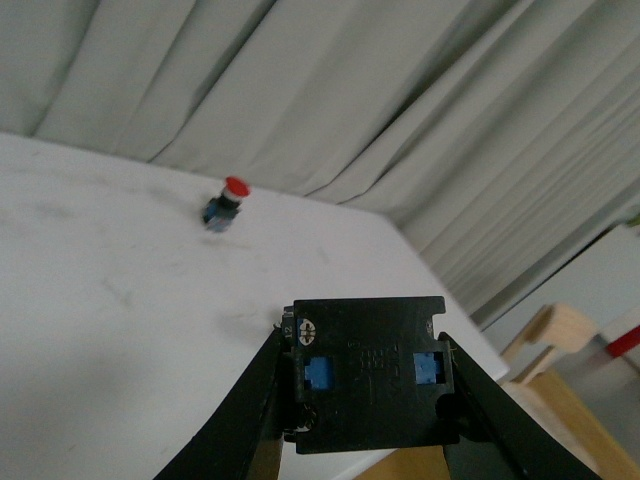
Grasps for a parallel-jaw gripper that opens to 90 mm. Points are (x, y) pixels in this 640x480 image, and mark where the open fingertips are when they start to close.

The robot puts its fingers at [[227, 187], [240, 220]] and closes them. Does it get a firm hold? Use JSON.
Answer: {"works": true}

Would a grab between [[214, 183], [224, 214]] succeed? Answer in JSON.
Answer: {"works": true}

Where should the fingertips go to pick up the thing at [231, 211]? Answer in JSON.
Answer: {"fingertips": [[210, 189], [245, 213]]}

